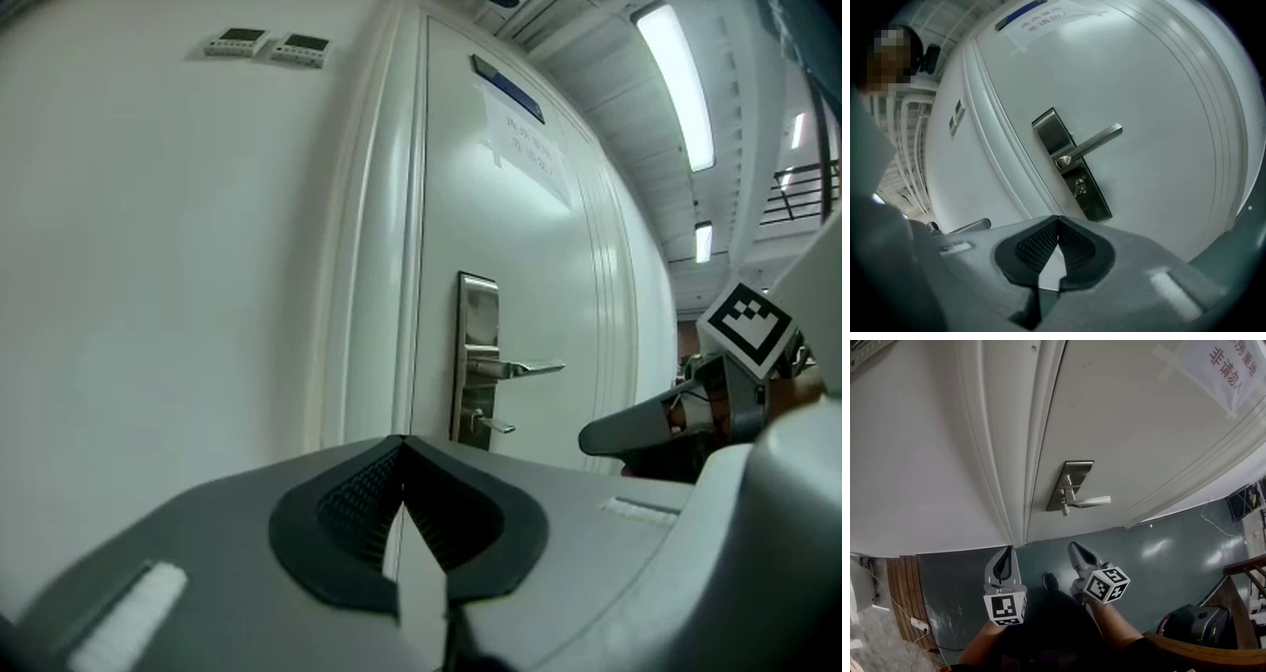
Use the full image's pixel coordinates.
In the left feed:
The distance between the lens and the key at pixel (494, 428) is 31.9 cm.
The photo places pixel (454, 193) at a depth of 30.2 cm.
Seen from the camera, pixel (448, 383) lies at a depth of 28.8 cm.
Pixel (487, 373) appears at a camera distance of 28.3 cm.
